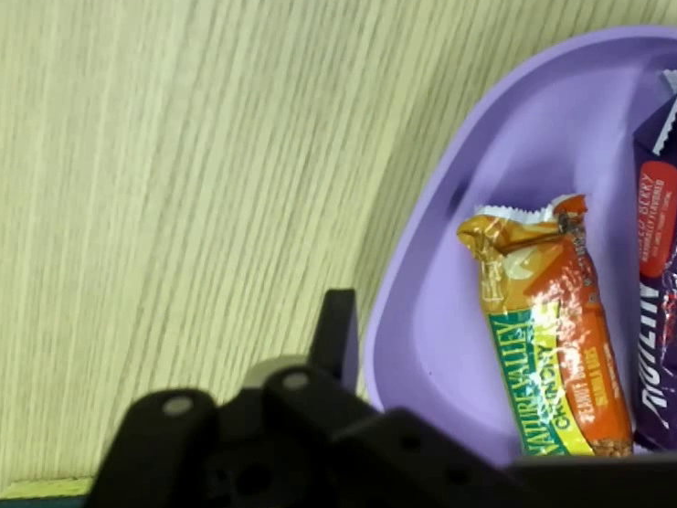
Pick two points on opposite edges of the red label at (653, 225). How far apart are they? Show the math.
Actual span: about 3.7 cm
Edge pixels: (648, 277), (661, 162)
Apparent span = sqrt((661 - 648)^2 + (277 - 162)^2) = 116 px
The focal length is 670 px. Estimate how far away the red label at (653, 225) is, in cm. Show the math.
Depth = focal length * actual span / apparent span = 670 * 3.7 / 116 = 21.4 cm
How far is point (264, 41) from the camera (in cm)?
23.1
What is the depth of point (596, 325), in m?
0.228
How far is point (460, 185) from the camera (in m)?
0.238
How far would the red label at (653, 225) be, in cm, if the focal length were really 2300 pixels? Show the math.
Depth = focal length * actual span / apparent span = 2300 * 3.7 / 116 = 73.4 cm
